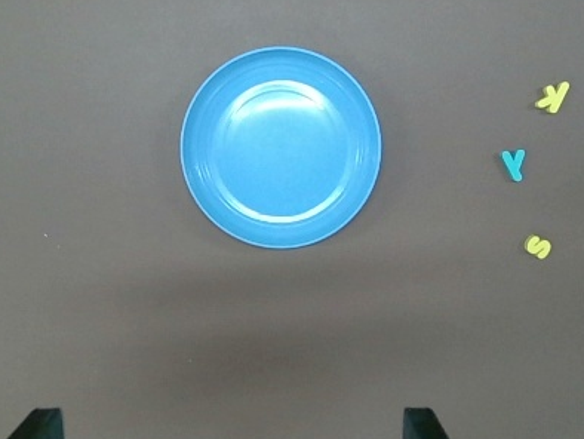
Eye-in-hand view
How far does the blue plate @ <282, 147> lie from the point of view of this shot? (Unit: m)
0.579
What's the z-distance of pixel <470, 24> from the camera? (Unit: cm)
57.4
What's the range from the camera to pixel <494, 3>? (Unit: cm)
57.2
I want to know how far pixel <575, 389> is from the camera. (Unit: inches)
24.9
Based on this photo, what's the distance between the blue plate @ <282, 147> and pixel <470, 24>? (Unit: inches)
8.9
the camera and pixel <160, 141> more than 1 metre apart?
nope
